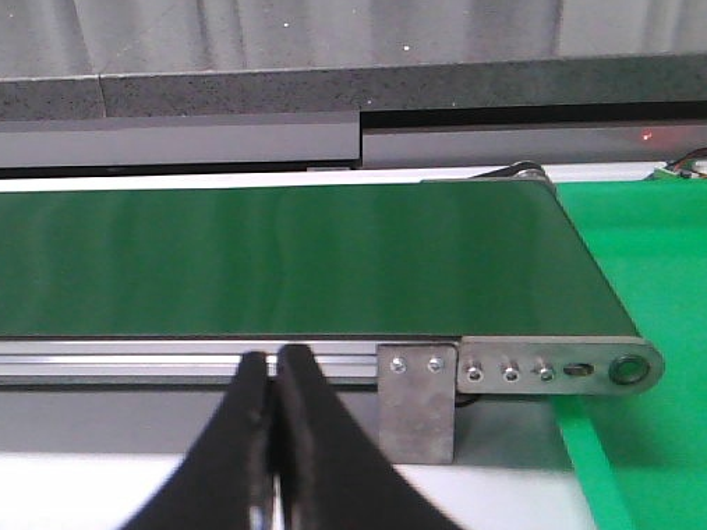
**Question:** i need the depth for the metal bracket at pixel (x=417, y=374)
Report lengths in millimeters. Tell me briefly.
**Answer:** In this image, the depth of the metal bracket at pixel (x=417, y=374) is roughly 301mm.

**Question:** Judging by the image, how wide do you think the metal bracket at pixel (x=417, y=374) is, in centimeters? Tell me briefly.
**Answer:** The metal bracket at pixel (x=417, y=374) has a width of 3.3cm.

